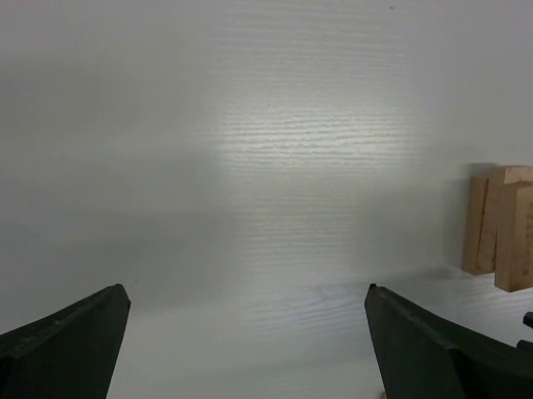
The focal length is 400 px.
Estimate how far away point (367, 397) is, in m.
0.329
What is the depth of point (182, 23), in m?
0.224
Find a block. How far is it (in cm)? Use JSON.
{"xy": [522, 198], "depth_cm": 26.1}
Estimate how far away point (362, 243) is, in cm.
28.9
